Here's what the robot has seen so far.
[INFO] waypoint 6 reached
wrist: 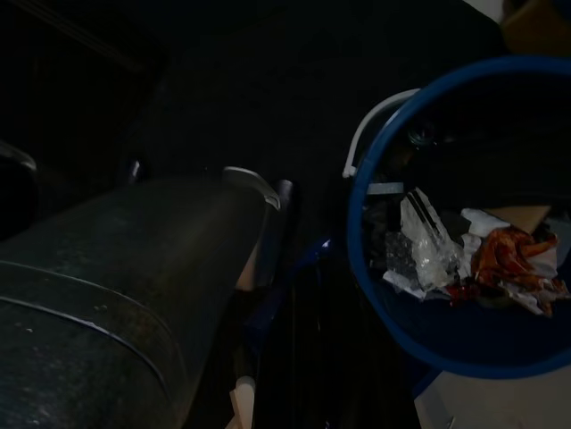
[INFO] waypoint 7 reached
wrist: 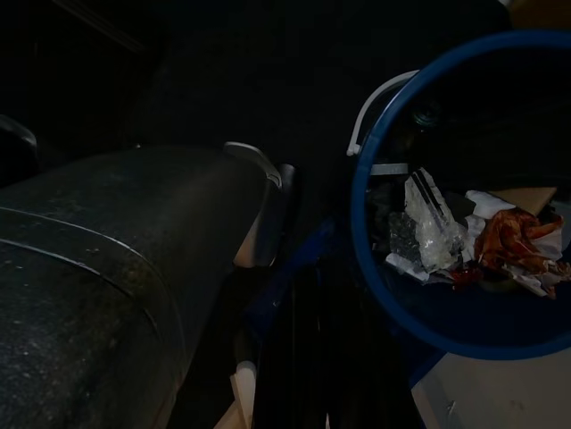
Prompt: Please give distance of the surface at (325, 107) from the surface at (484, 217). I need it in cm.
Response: 33.1 cm

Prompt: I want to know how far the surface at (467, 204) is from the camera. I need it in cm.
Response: 39.0 cm

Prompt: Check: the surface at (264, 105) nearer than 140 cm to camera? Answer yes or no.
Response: yes

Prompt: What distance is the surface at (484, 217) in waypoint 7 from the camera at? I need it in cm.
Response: 38.8 cm

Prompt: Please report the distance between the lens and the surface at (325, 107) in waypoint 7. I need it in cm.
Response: 62.1 cm

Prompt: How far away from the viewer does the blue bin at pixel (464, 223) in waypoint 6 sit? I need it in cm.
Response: 39.5 cm

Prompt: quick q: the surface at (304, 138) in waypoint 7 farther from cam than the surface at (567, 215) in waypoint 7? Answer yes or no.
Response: yes

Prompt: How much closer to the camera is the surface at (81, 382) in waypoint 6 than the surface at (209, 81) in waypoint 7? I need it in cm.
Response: 53.8 cm

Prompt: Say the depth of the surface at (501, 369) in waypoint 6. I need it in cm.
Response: 34.7 cm

